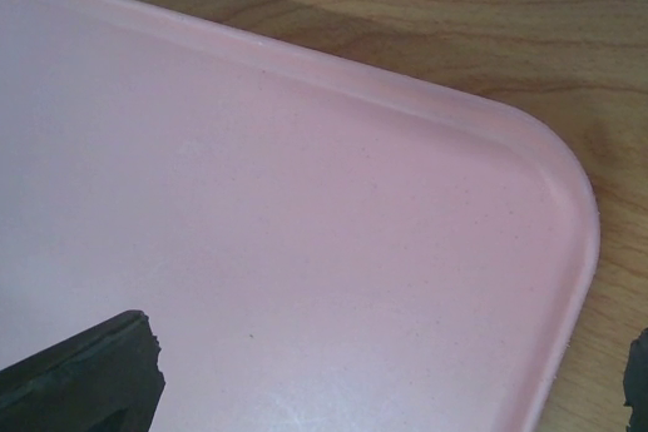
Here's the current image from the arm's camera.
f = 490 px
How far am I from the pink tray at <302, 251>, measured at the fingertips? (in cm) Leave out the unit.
7
